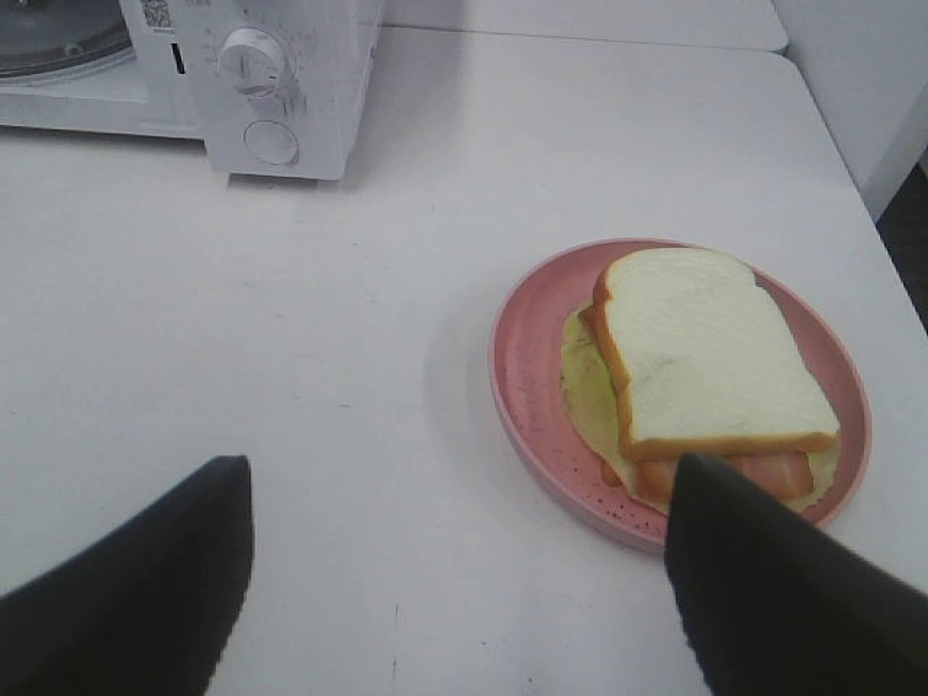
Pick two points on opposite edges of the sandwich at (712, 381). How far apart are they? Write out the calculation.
Real size ≈ 12.8 cm
Opposite edges: (590, 447), (794, 339)
Size in the image = √((794 − 590)² + (447 − 339)²) = 231 px
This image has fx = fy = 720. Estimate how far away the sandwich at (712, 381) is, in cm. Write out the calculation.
Distance = focal length × real size ÷ size in the image = 720 × 12.8 ÷ 231 = 39.9 cm
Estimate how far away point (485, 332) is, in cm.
45.6
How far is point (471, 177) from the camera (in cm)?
54.9
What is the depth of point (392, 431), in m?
0.41
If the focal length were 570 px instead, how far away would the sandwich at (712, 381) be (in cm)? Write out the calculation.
Distance = focal length × real size ÷ size in the image = 570 × 12.8 ÷ 231 = 31.6 cm
